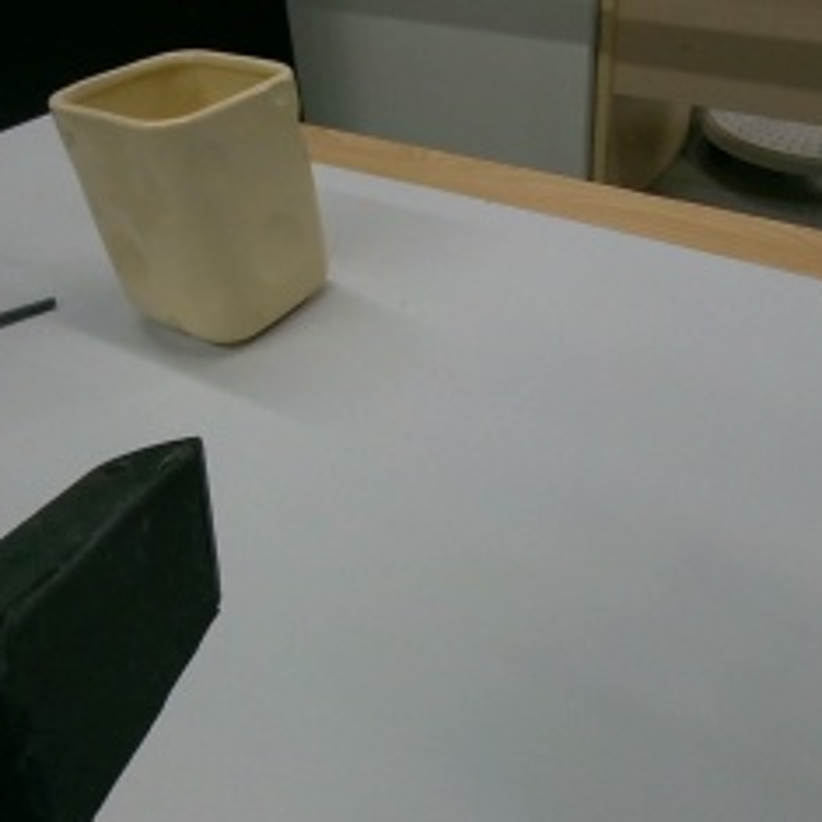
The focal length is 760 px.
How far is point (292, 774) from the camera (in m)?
0.206
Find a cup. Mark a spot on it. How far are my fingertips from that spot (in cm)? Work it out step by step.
Where the fingertips would meet: pixel (551, 463), depth ≈ 11.2 cm
Cup: pixel (180, 134), depth ≈ 28.7 cm
Ahead = object depth - fingertip depth = 28.7 - 11.2 = 17.5 cm
Right of the fingertips ≈ -12.7 cm
Down from the fingertips ≈ -11.5 cm
Total distance = √(ahead² + right² + down²) = √(17.5² + (-12.7)² + (-11.5)²) = 24.5 cm
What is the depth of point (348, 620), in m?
0.243
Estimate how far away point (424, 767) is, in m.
0.207
